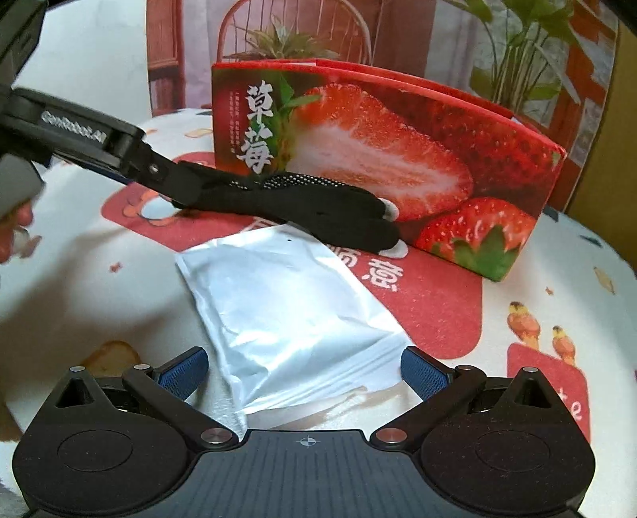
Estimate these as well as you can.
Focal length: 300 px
Between the surface at (487, 153) and the surface at (489, 279), which is nearer the lens?
The surface at (487, 153).
Between the surface at (250, 208) and the surface at (384, 135), which is nearer the lens?
The surface at (384, 135).
Between the surface at (106, 323) and the surface at (489, 300), which is nearer the lens?
The surface at (106, 323).
Report the depth value at the surface at (514, 267).
245 mm.
Find the distance between the surface at (489, 279) and the surface at (489, 300).
28 mm.
